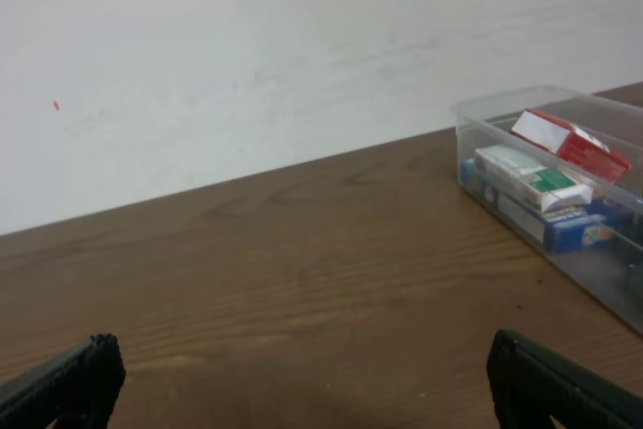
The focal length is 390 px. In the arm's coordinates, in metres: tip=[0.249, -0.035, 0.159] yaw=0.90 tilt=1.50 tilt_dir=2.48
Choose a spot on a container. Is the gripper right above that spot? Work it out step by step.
Container: pixel (606, 238)
Spot straight below the gripper: below the image
Gap right in the image ≈ 0.227 m
Gap up in the image ≈ 0.184 m
Image right, in the arm's axes = (cos(yaw), sin(yaw)) = (cos(0.90), sin(0.90)) = (0.622, 0.783)
Image up, in the arm's axes = (-sin(yaw), cos(yaw)) = (-0.783, 0.622)
Move = gap right × image right + gap up × image up = 0.227 × (0.622, 0.783) + 0.184 × (-0.783, 0.622) = (-0.003, 0.292) m
Target = tip + move = (0.249, -0.035) + (-0.003, 0.292) = (0.246, 0.257) m
Distance to move = √((-0.003)² + 0.292²) = 0.292 m
Lined up (within 0.02 m)? 0.292 ≥ 0.02, so no
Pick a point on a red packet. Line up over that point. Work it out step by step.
Red packet: pixel (548, 131)
Spot straight below the gripper: below the image
Gap right in the image ≈ 0.236 m
Gap up in the image ≈ 0.297 m
Image right, in the arm's axes = (cos(yaw), sin(yaw)) = (cos(0.90), sin(0.90)) = (0.622, 0.783)
Image up, in the arm's axes = (-sin(yaw), cos(yaw)) = (-0.783, 0.622)
Move = gap right × image right + gap up × image up = 0.236 × (0.622, 0.783) + 0.297 × (-0.783, 0.622) = (-0.086, 0.370) m
Target = tip + move = (0.249, -0.035) + (-0.086, 0.370) = (0.163, 0.335) m
Distance to move = √((-0.086)² + 0.370²) = 0.380 m
Lined up before the move (within 0.02 m)? 0.380 ≥ 0.02, so no
